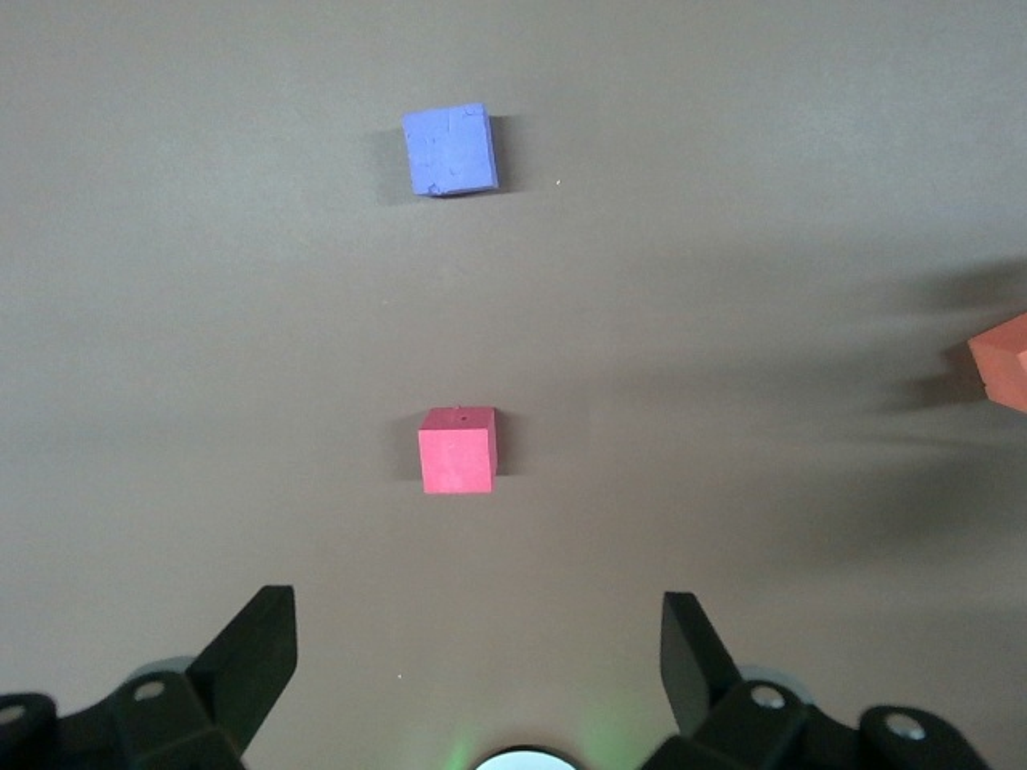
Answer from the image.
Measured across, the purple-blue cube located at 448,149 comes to 6.6 centimetres.
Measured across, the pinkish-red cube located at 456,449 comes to 6.6 centimetres.
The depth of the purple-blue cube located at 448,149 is 46.1 centimetres.
